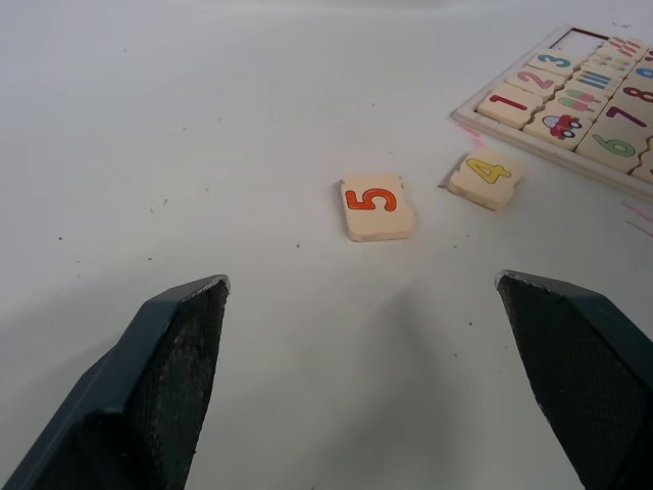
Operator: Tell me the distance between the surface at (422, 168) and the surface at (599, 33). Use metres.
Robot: Just about 0.257 meters.
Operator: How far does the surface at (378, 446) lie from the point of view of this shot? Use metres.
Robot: About 0.108 meters.
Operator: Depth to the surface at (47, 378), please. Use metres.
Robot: Its depth is about 0.116 meters.
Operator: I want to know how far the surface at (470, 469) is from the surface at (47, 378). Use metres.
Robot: 0.122 meters
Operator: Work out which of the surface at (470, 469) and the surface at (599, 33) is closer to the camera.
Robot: Pretty sure it's the surface at (470, 469).
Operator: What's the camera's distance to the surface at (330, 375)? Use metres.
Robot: About 0.121 meters.
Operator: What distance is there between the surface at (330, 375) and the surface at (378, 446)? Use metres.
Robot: Close to 0.024 meters.
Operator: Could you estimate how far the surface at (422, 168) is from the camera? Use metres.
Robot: It's 0.194 meters away.
